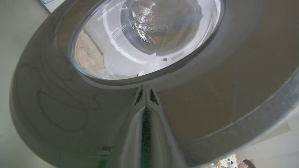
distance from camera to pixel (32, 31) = 427 mm
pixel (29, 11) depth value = 412 mm
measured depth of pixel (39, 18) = 446 mm
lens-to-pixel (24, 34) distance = 399 mm
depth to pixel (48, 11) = 466 mm
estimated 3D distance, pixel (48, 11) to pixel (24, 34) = 144 mm
